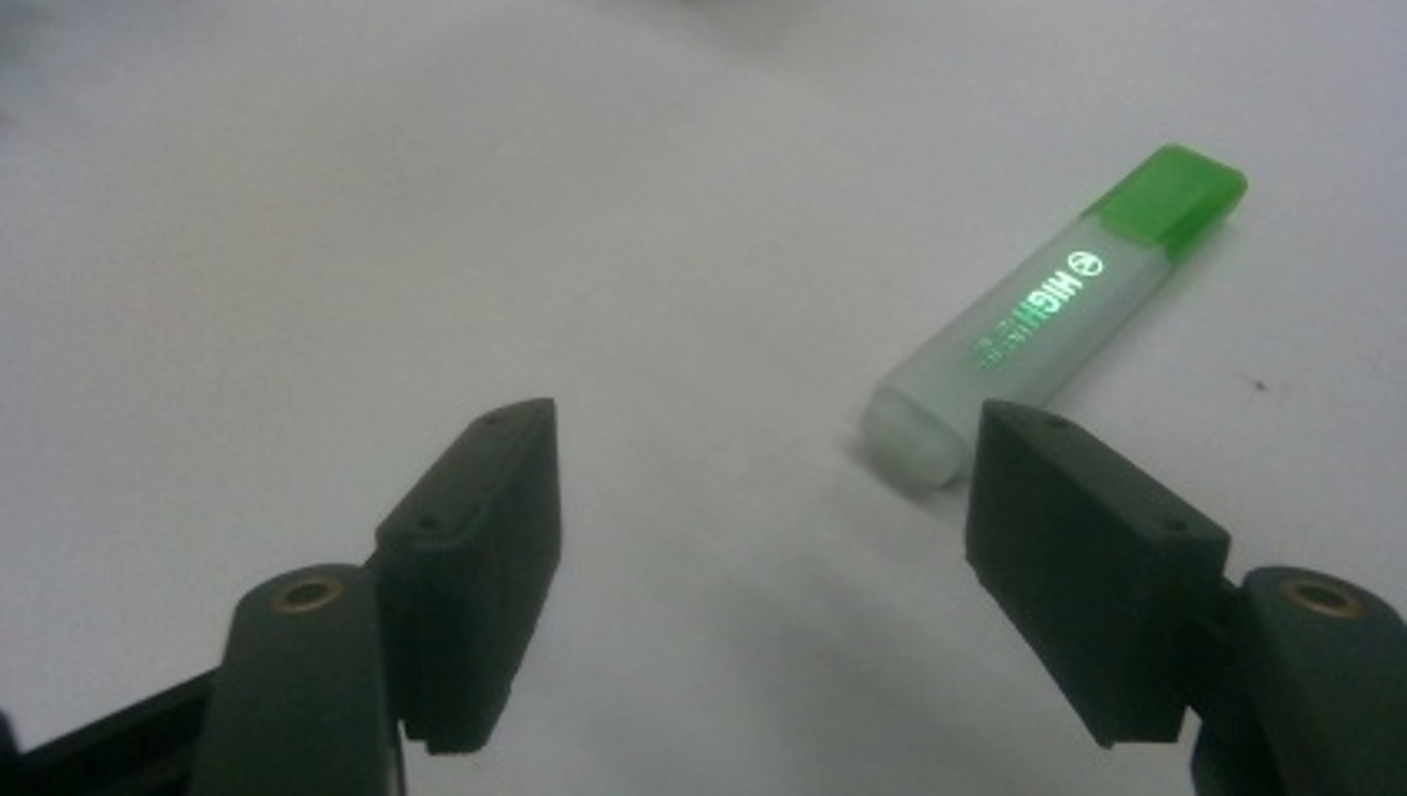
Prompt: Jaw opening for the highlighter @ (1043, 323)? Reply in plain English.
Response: Best guess: 2.6 centimeters.

